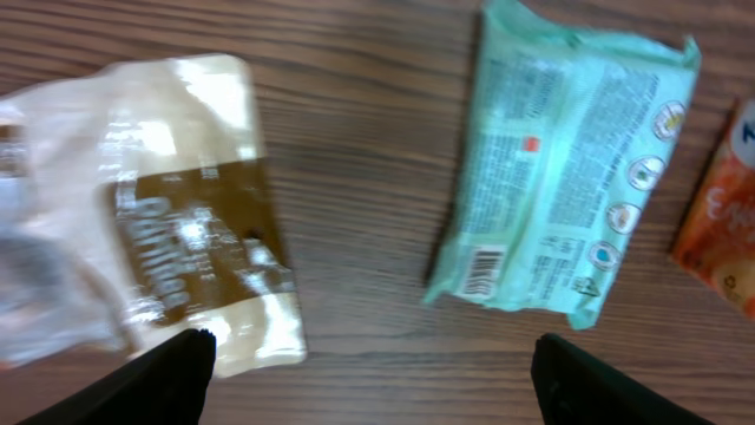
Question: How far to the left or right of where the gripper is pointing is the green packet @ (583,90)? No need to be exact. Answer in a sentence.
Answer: I'd say 7 centimeters to the right.

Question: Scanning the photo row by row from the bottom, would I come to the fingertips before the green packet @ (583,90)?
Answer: Yes.

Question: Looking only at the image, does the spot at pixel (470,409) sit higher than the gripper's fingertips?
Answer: No.

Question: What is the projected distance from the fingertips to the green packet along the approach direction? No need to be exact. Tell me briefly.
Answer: 7 centimeters from the fingertips.

